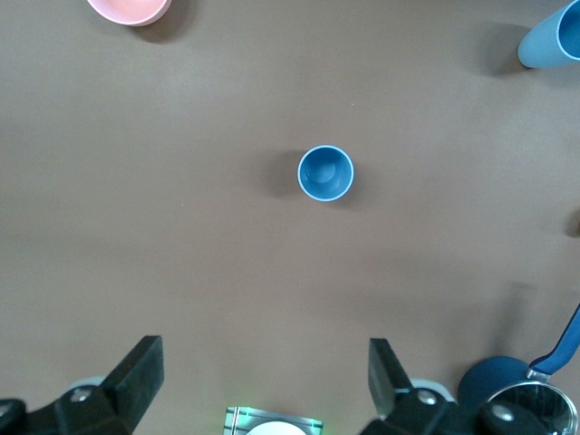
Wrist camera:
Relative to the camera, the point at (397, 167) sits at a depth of 59.5 centimetres.
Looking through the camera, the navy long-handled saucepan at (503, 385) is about 59.2 centimetres away.
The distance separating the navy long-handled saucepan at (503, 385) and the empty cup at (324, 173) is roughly 47.3 centimetres.
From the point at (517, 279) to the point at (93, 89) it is 81.3 centimetres.
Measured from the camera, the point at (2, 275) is 65.4 centimetres away.
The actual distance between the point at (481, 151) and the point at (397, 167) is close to 14.3 centimetres.
